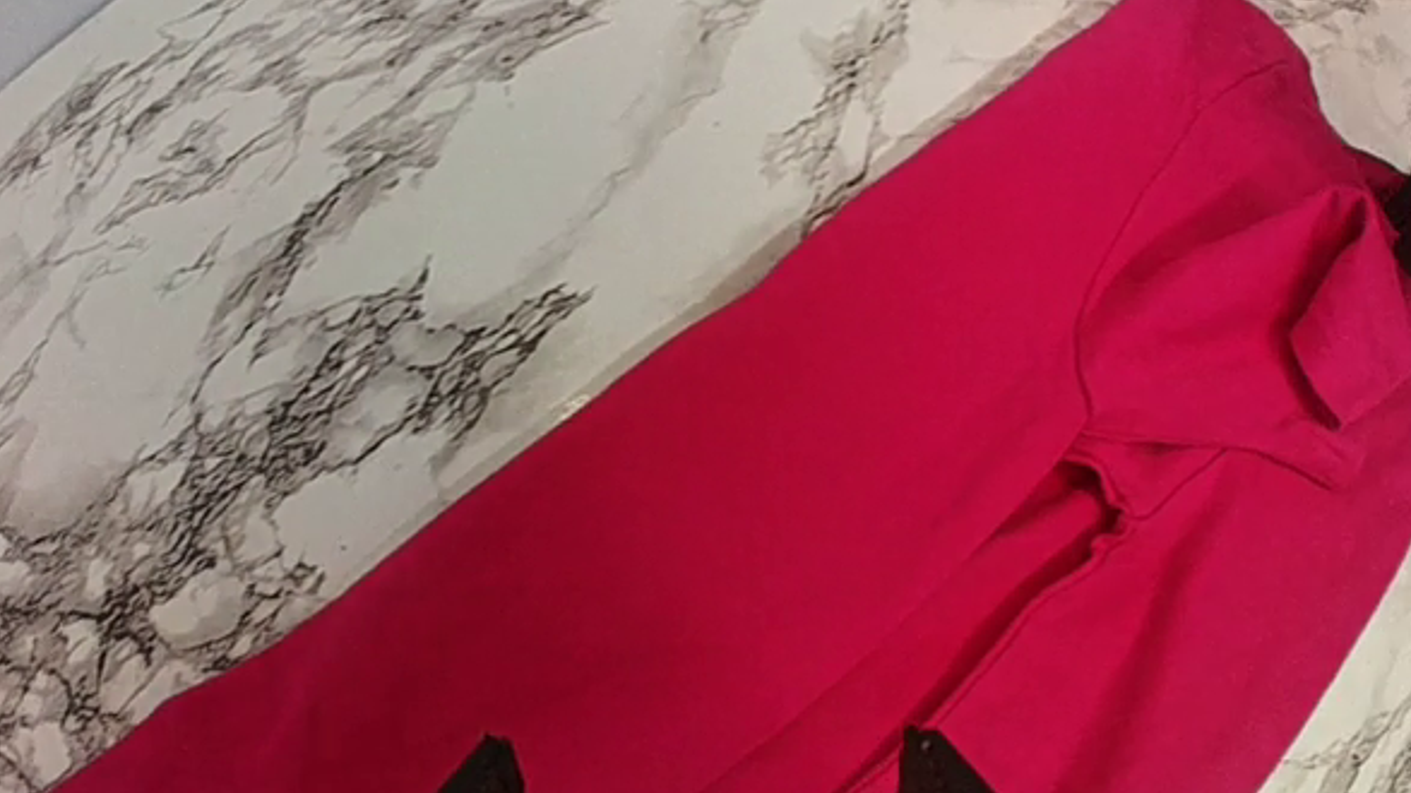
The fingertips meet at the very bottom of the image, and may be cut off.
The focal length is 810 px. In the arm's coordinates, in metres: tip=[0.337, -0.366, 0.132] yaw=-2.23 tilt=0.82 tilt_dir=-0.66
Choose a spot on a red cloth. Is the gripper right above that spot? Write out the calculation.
Red cloth: pixel (1054, 467)
Where the gripper would land: (712, 720)
Gap right in the image ≈ 0.101 m
Gap up in the image ≈ 0.066 m
Image right, in the arm's axes = (cos(yaw), sin(yaw)) = (cos(-2.23), sin(-2.23)) = (-0.612, -0.790)
Image up, in the arm's axes = (-sin(yaw), cos(yaw)) = (0.790, -0.612)
Move = gap right × image right + gap up × image up = 0.101 × (-0.612, -0.790) + 0.066 × (0.790, -0.612) = (-0.010, -0.120) m
Goal = tip + move = (0.337, -0.366) + (-0.010, -0.120) = (0.327, -0.486) m
Distance to move = √((-0.010)² + (-0.120)²) = 0.120 m
Lined up (within 0.02 m)? 0.120 ≥ 0.02, so no
